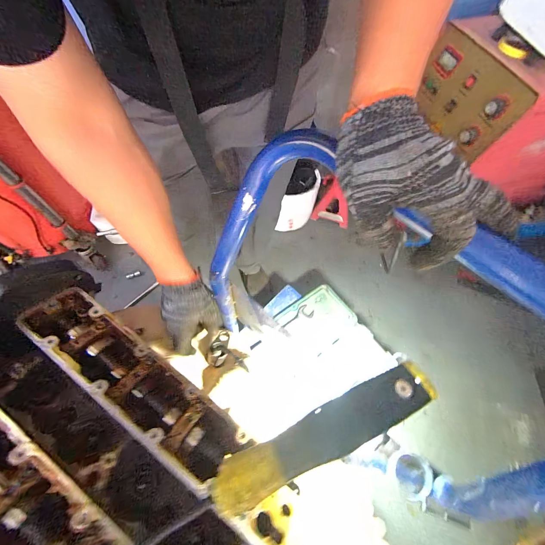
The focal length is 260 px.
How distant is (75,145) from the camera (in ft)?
0.856

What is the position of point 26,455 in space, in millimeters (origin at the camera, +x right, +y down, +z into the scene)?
(-258, 191, 276)

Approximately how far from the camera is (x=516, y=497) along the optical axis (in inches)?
9.91

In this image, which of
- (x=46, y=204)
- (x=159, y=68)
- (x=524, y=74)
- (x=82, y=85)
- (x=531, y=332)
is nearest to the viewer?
(x=82, y=85)

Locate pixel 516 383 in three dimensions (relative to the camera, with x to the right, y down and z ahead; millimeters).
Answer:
(967, 440, 1045)

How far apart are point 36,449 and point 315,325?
0.718 metres

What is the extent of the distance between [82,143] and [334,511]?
74.6 cm

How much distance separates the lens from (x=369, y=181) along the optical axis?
0.649 feet

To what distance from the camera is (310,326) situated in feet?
2.890

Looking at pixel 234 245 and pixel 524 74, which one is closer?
pixel 234 245

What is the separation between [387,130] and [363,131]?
0.056 feet

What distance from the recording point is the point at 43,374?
370 mm

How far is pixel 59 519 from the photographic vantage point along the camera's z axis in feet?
0.878

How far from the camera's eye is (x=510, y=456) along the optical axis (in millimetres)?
915

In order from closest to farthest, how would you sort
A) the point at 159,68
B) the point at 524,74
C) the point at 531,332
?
the point at 159,68
the point at 524,74
the point at 531,332

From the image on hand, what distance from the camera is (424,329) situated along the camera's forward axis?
3.604ft

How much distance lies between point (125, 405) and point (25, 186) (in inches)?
32.69

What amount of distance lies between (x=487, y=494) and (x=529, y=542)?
941 millimetres

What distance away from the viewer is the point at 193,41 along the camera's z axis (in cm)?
32.2

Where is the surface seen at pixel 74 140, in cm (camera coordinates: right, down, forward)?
(-19.4, -13.0, 25.9)

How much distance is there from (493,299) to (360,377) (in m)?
0.952

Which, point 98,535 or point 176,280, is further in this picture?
point 176,280

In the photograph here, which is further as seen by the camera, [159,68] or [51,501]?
[159,68]
